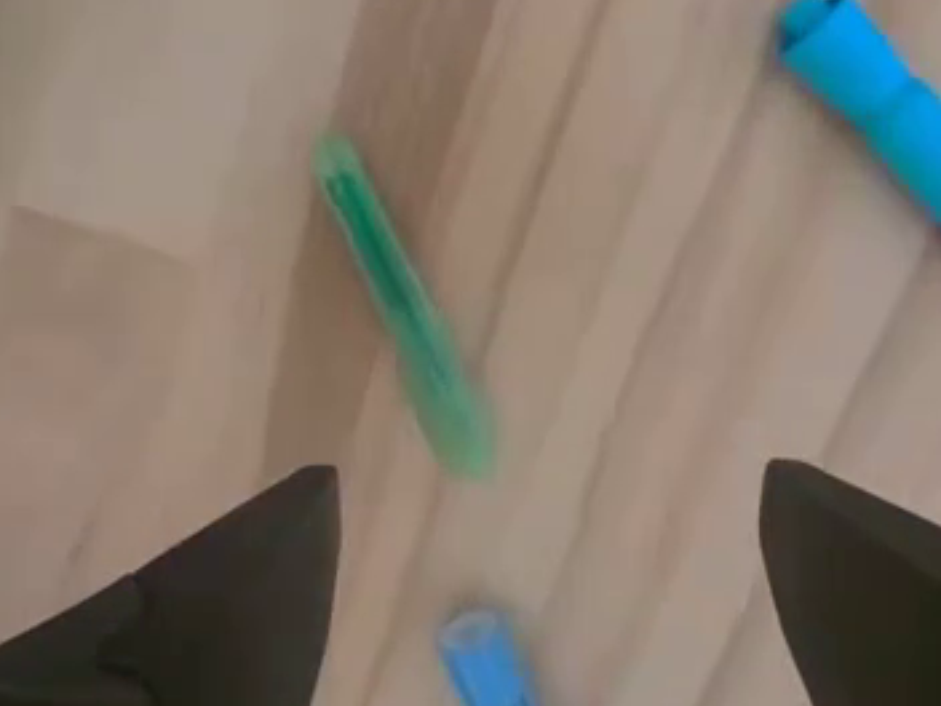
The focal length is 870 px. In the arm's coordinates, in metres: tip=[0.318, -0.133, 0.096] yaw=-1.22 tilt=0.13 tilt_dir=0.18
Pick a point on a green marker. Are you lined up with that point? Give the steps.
Green marker: at (405, 346)
Where the gripper would land: (506, 326)
Error right in the picture ≈ -0.025 m
Error up in the picture ≈ -0.004 m
Picture right, in the arm's axes = (cos(yaw), sin(yaw)) = (cos(-1.22), sin(-1.22)) = (0.344, -0.939)
Picture up, in the arm's axes = (-sin(yaw), cos(yaw)) = (0.939, 0.344)
Move = error right * picture right + error up * picture up = -0.025 * (0.344, -0.939) + (-0.004) * (0.939, 0.344) = (-0.012, 0.022) m
Goal = tip + move = (0.318, -0.133) + (-0.012, 0.022) = (0.306, -0.111) m
Distance to move = sqrt((-0.012)^2 + 0.022^2) = 0.025 m
Lined up (within 0.02 m)? 0.025 >= 0.02, so no
